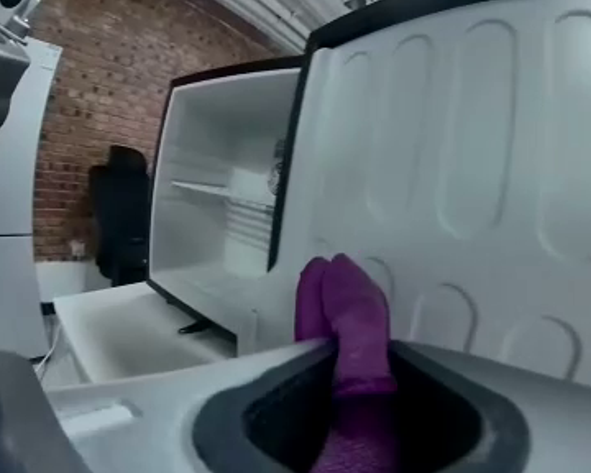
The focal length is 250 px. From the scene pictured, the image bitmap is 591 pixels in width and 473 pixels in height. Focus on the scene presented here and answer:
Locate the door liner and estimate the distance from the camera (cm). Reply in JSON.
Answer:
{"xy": [555, 169], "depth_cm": 7.8}

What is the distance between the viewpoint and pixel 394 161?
6.40 inches

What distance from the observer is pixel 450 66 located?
12.3cm

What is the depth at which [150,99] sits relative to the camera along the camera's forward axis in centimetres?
162.5

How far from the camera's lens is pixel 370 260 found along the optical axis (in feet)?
0.589

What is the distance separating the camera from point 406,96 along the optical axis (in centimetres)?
15.3

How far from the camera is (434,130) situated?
0.137 meters

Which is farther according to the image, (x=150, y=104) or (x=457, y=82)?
(x=150, y=104)

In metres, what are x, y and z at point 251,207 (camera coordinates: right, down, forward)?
(-0.110, -0.071, 0.637)

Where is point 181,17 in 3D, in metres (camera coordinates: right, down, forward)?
(-0.974, -1.616, 1.520)

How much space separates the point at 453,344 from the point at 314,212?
0.158 m

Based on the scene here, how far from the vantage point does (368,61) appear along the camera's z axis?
7.15 inches

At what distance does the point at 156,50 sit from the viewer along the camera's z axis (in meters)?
1.517

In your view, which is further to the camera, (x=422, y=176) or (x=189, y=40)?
(x=189, y=40)

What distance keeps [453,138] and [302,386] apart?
154mm

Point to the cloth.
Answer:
(345, 465)

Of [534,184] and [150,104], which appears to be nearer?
[534,184]

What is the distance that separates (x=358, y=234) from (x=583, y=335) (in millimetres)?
159

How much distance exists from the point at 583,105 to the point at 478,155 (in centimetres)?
6.5
